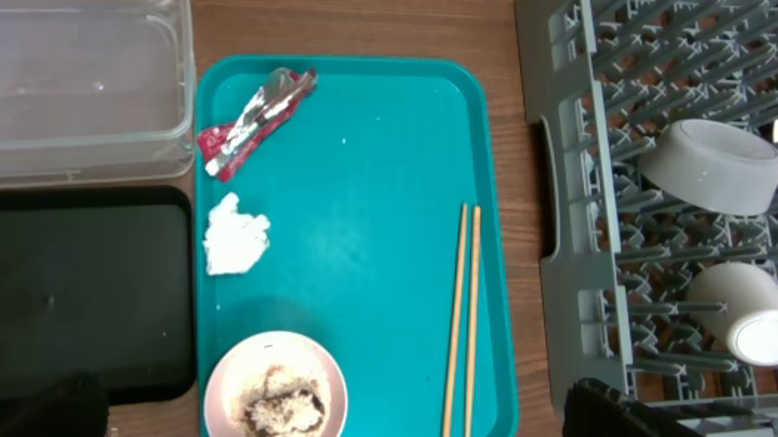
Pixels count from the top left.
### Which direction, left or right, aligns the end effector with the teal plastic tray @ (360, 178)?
right

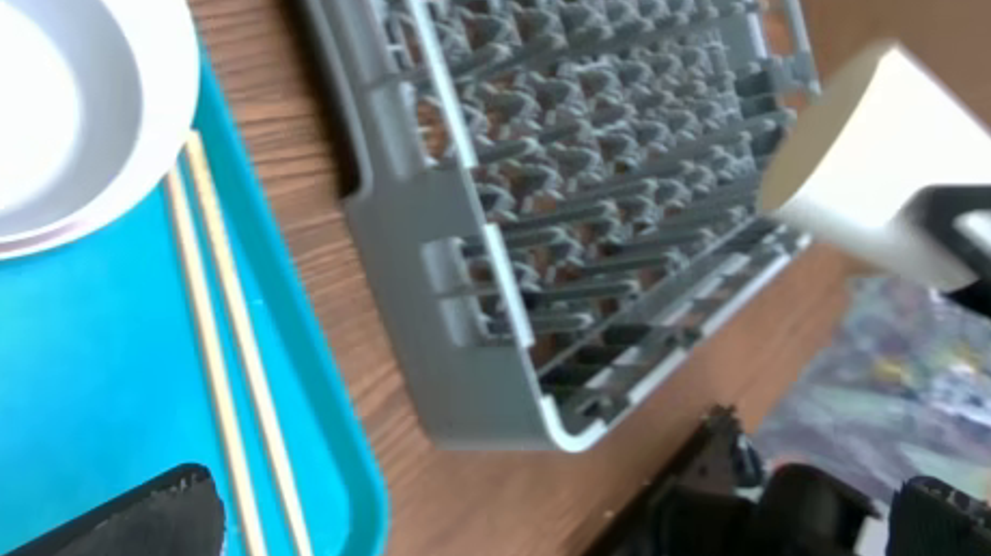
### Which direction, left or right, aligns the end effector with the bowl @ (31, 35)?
left

